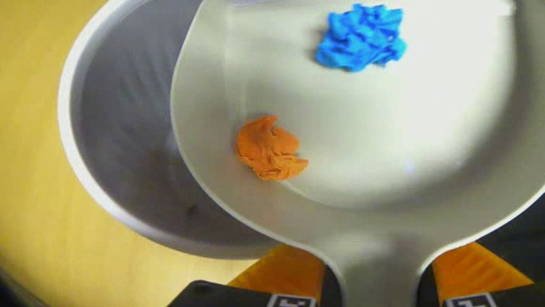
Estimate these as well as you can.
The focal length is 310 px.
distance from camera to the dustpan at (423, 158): 137mm
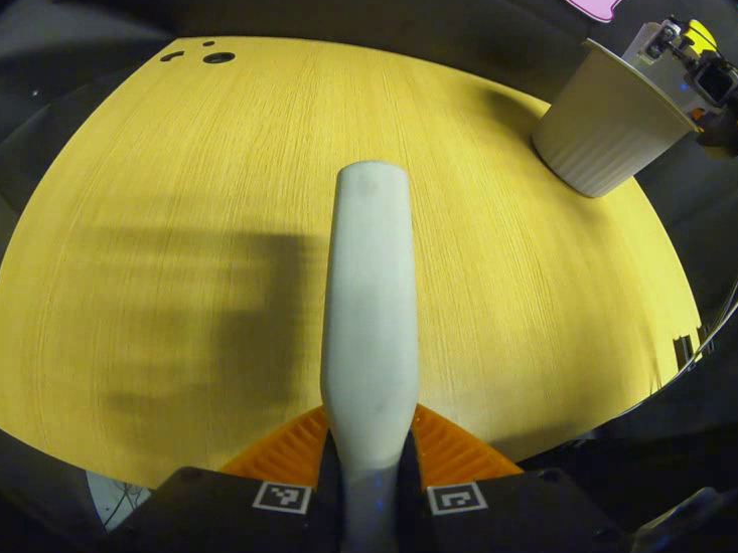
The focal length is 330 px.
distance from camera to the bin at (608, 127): 310mm
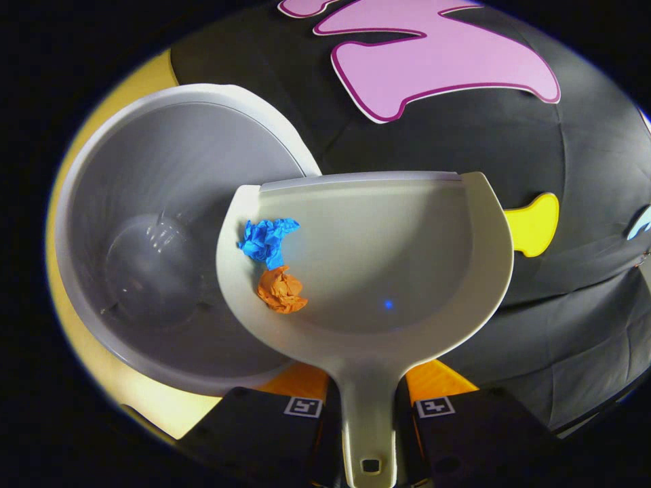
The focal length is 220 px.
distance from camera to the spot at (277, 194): 193mm
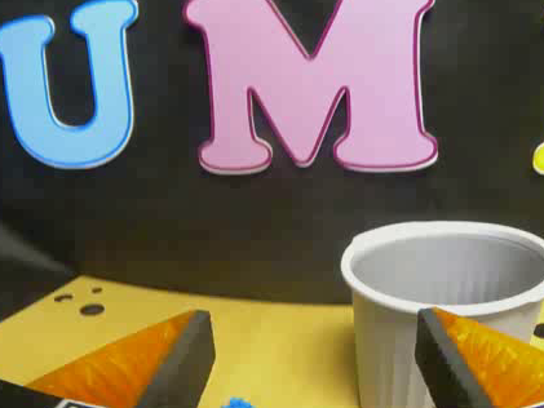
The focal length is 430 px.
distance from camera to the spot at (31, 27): 554mm
